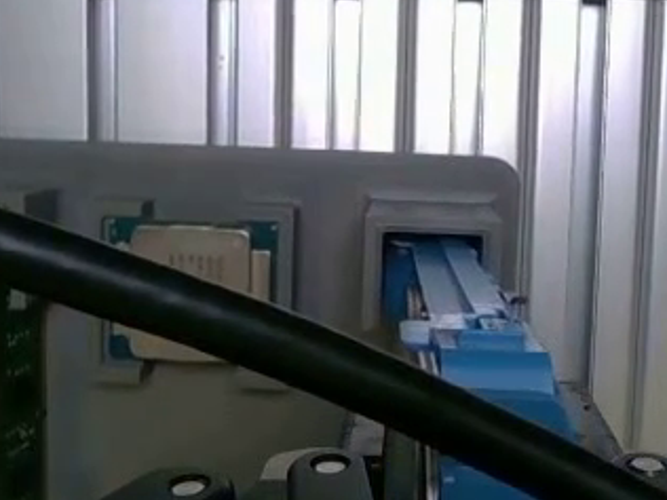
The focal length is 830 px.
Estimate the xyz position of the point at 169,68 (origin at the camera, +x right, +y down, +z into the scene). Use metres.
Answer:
(-0.052, -0.059, 0.269)

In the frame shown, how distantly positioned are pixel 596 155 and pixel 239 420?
0.14 metres

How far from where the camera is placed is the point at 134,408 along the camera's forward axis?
0.917 ft

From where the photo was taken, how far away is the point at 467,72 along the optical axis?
0.859ft

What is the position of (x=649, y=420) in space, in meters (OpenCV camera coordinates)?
(0.105, 0.057, 0.273)

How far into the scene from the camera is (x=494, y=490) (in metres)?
0.11

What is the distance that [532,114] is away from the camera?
26.2cm

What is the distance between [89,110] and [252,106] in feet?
0.17

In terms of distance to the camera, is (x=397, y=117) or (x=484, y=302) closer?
(x=484, y=302)

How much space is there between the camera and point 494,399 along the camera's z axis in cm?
10.6

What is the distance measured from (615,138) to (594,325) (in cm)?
6.2

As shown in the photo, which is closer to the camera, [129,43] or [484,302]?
[484,302]

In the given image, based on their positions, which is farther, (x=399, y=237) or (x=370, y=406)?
(x=399, y=237)

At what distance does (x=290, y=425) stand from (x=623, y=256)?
0.399 ft

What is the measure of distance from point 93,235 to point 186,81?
5.7 cm

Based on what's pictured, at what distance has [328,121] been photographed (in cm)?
26.7

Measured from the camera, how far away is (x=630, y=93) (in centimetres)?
25.9

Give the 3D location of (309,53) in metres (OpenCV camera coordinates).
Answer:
(-0.008, -0.063, 0.265)

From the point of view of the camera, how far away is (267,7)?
0.26m

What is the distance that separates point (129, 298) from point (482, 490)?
5.6cm

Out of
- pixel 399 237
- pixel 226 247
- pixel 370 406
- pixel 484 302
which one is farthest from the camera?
pixel 226 247

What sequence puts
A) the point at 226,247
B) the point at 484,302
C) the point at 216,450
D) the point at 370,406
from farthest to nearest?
1. the point at 216,450
2. the point at 226,247
3. the point at 484,302
4. the point at 370,406

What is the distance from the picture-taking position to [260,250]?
256mm
